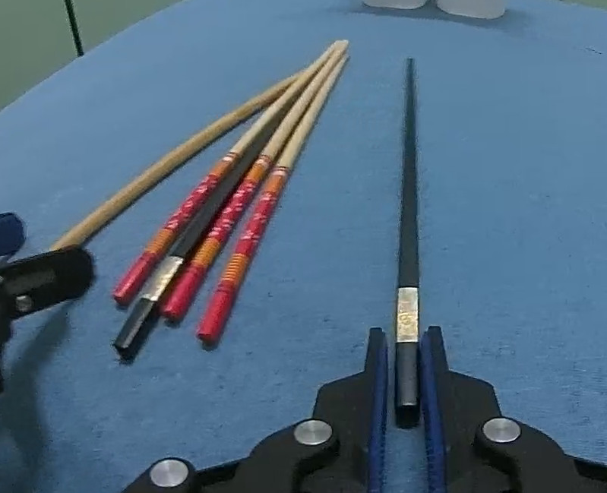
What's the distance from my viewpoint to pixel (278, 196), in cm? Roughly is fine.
19 cm
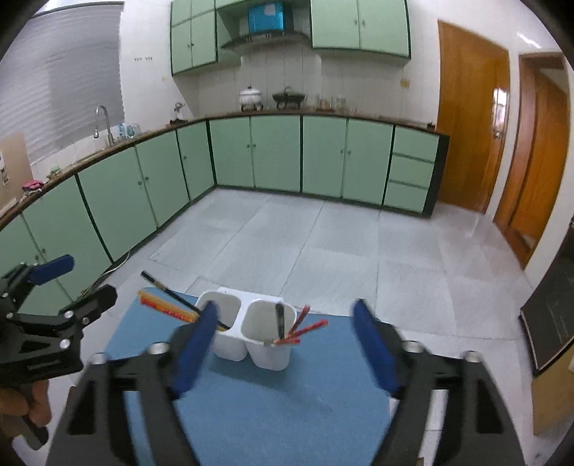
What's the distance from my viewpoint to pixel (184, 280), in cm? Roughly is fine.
121 cm
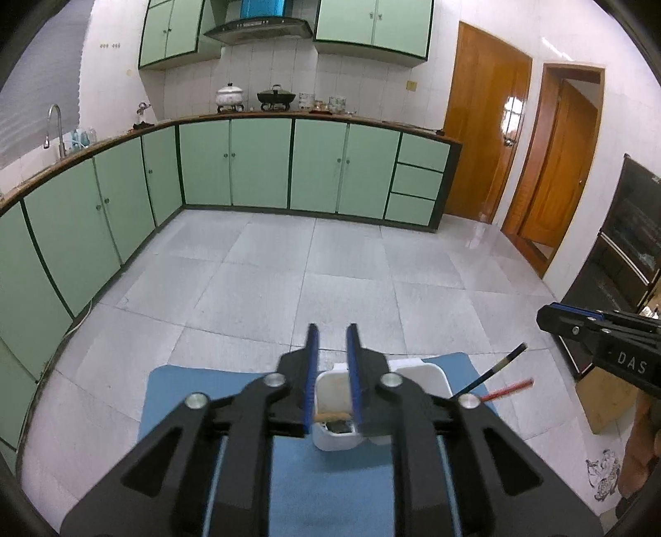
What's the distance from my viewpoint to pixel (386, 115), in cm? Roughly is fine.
188 cm
